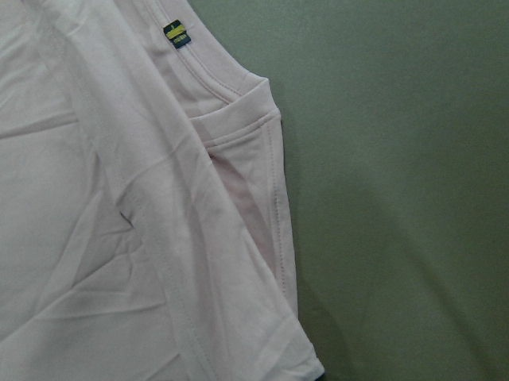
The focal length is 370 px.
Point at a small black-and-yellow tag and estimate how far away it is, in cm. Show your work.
Position in the image: (176, 32)
Opposite edges: (170, 24), (183, 45)
Span in the image = √((183 − 170)² + (45 − 24)²) = 25 px
True span ≈ 1.6 cm
Distance = focal length × true span ÷ span in the image = 370 × 1.6 ÷ 25 = 23.7 cm
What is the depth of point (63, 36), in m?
0.23
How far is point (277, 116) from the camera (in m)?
0.21
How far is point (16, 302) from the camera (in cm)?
22.0
